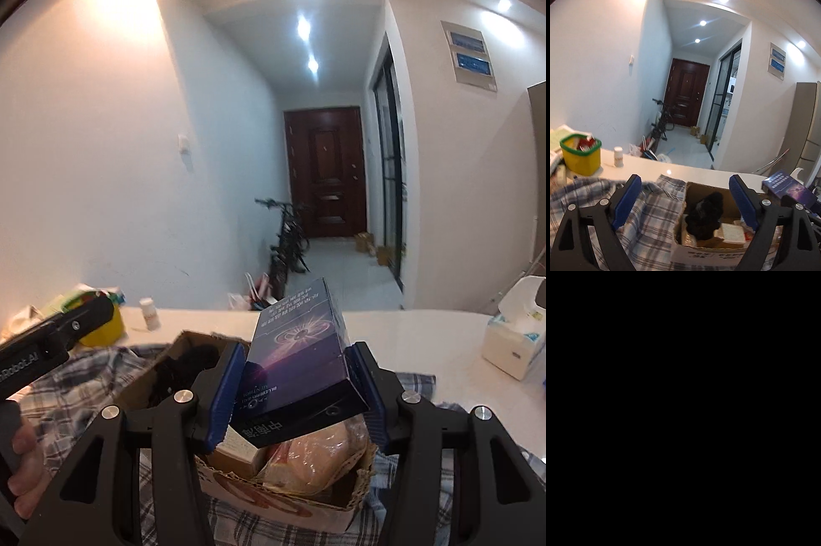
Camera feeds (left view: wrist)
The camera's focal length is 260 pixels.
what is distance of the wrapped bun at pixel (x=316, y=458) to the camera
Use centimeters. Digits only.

13.4

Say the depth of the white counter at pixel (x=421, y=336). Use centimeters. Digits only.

36.6

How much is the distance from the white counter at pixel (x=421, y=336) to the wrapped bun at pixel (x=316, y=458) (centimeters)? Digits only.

31.9

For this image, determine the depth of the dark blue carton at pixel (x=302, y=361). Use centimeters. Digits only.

10.0

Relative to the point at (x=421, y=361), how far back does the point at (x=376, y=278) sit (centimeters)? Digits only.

214.9

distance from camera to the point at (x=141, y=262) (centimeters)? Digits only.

97.7

